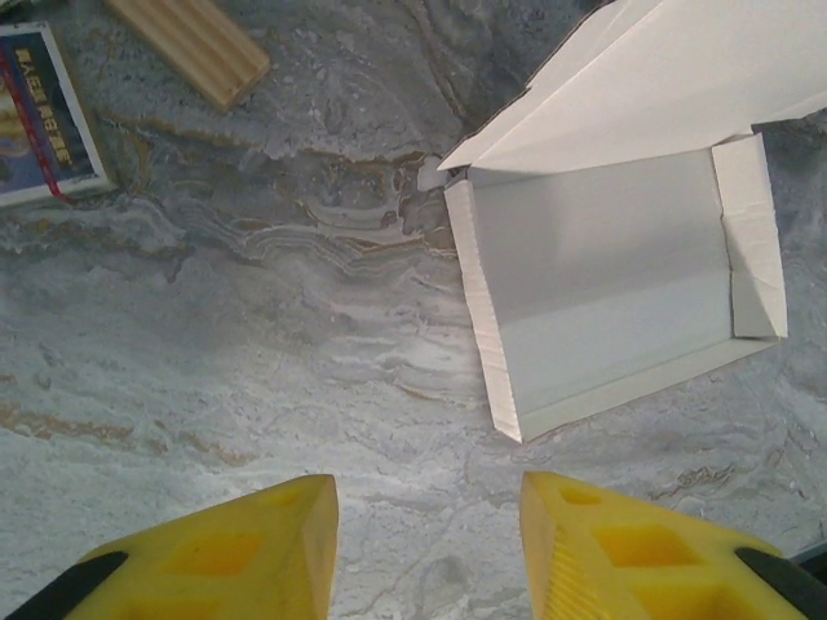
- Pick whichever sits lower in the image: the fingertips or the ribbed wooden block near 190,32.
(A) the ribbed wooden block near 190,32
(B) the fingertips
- B
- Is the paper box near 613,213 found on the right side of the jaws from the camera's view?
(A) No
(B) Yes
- B
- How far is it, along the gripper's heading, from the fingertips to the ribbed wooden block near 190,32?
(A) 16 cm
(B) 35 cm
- A
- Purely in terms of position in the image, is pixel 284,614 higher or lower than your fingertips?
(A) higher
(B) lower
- B
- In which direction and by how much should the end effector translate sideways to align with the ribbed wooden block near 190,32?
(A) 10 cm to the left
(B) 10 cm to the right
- A
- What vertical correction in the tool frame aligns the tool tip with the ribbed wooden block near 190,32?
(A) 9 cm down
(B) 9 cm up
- B
